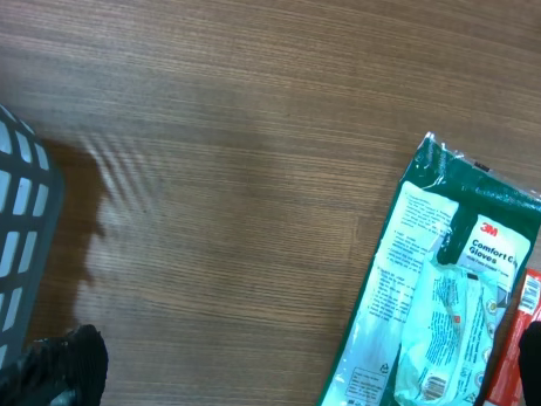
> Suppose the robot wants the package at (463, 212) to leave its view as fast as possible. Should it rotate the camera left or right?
left
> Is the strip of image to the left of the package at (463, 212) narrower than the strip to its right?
no
